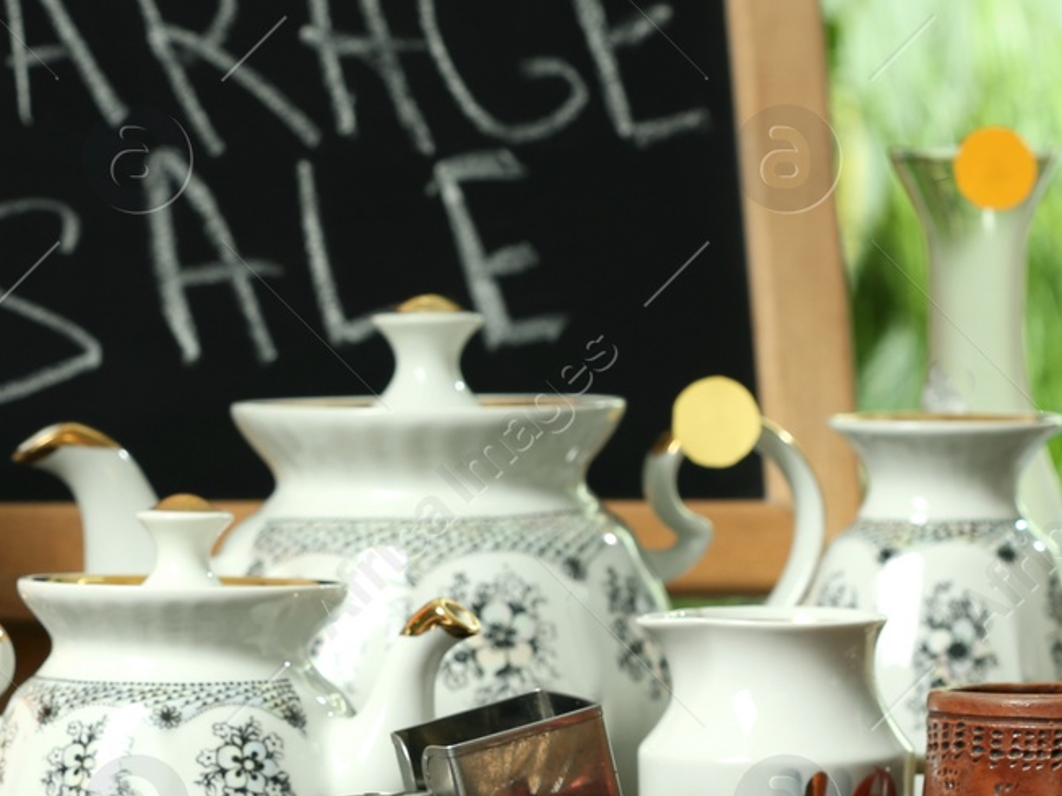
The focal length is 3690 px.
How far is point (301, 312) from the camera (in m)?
1.441
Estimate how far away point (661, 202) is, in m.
1.478
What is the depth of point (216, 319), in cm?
143.6
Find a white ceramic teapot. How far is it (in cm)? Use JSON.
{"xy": [432, 523], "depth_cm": 112.3}
